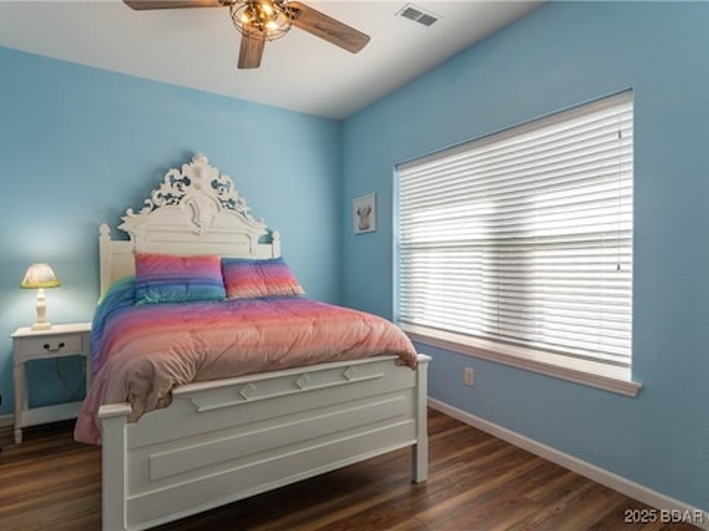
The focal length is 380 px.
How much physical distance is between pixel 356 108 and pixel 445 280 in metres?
1.97

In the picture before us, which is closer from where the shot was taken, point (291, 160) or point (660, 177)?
point (660, 177)

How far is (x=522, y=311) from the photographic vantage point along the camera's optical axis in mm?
2494

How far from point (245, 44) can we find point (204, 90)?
4.72 feet

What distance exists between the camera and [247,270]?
9.55 feet

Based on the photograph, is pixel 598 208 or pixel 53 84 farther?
pixel 53 84

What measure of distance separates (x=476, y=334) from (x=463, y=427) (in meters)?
0.65

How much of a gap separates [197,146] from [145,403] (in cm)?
259

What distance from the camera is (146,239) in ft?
9.71

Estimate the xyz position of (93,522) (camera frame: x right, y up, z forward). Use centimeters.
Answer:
(-112, -111, 155)

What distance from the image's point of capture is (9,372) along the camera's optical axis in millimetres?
2529

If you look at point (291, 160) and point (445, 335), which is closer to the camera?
point (445, 335)

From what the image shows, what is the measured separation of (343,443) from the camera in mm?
1788

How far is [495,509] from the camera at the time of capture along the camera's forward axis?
1.78 metres

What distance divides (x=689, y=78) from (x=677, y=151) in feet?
1.01

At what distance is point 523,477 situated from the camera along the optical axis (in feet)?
6.77

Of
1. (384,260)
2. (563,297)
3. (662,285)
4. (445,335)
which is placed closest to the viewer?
(662,285)

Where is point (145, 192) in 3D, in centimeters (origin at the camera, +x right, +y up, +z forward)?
(-174, 61, 303)

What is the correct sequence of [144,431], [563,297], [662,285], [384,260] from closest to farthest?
[144,431]
[662,285]
[563,297]
[384,260]

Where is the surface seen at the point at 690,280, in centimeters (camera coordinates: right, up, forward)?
(146, -7, 176)

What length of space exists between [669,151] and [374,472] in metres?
2.11

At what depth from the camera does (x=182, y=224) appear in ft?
10.2

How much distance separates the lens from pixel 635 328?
194 cm
